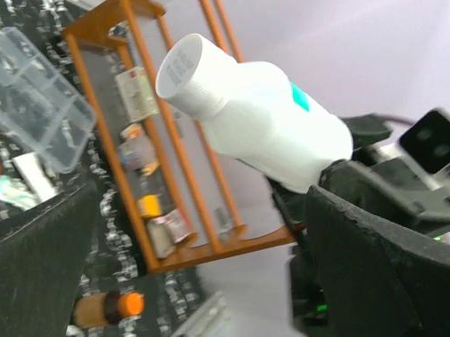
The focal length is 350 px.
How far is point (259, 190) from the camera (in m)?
0.817
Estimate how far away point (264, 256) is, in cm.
81.7
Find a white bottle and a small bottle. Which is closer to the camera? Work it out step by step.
White bottle: at (256, 123), depth ≈ 13.3 cm
Small bottle: at (99, 309), depth ≈ 46.4 cm
Compare the depths: 13.3 < 46.4
Closer: white bottle
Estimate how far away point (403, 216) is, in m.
0.196
